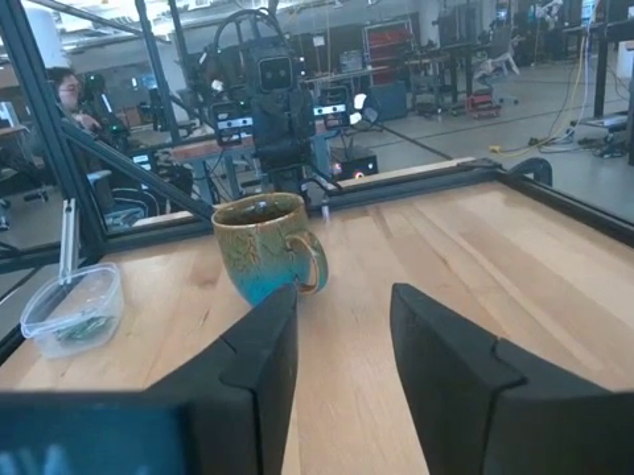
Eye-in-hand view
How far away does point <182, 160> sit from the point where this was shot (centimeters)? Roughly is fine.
200 cm

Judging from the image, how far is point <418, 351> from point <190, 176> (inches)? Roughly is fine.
85 in

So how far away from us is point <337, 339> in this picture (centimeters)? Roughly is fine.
41 cm

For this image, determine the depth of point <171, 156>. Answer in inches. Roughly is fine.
80 in

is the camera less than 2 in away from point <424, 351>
No

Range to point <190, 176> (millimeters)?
2112 mm

